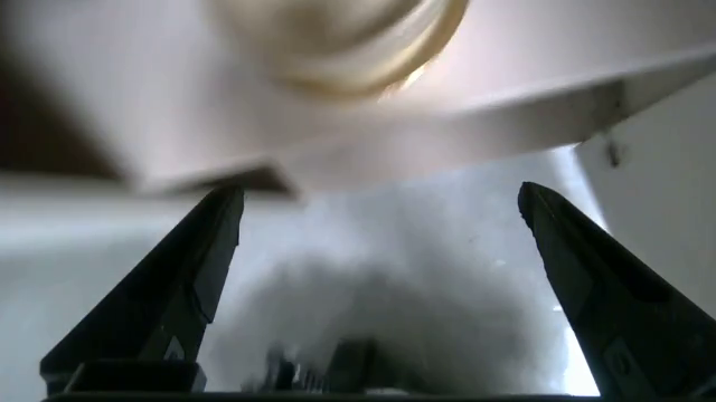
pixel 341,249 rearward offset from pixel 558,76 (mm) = 437
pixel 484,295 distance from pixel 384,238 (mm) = 183
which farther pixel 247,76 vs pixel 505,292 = pixel 505,292
